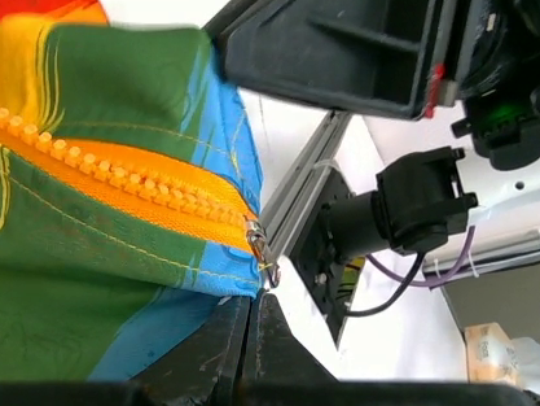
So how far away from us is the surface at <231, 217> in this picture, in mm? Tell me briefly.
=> The camera sees the surface at <231, 217> at a depth of 148mm.
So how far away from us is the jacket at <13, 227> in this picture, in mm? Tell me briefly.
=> The camera sees the jacket at <13, 227> at a depth of 158mm.
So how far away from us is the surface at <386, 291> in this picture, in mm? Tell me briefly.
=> The camera sees the surface at <386, 291> at a depth of 660mm.
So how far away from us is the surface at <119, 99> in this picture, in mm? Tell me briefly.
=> The camera sees the surface at <119, 99> at a depth of 157mm.
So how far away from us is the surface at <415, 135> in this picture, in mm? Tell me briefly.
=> The camera sees the surface at <415, 135> at a depth of 779mm.
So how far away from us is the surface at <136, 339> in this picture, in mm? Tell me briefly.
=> The camera sees the surface at <136, 339> at a depth of 150mm.
